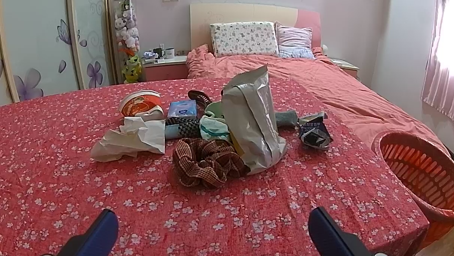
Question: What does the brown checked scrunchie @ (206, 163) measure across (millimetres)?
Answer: 66 mm

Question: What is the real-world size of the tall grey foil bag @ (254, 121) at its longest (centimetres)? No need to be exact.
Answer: 14 cm

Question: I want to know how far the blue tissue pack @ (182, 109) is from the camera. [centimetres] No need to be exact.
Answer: 43 cm

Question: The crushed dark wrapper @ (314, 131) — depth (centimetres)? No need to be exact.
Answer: 34 cm

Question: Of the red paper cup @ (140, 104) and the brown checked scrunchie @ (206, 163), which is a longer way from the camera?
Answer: the red paper cup

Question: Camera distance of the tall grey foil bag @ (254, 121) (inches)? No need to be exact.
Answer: 12 in

